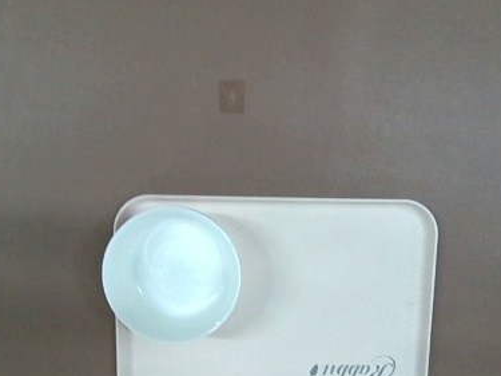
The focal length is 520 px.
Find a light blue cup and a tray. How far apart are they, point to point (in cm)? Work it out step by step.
Light blue cup: at (170, 273), depth ≈ 48.3 cm
Tray: at (325, 337), depth ≈ 51.0 cm
Offset in the image plane ≈ 16.2 cm
Depth offset = 51.0 - 48.3 = 2.7 cm
Total distance = √(offset in the image plane² + depth offset²) = √(16.2² + 2.7²) = 16.4 cm
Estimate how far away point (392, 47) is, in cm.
47.2
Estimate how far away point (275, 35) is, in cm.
47.0
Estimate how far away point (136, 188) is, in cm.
49.0
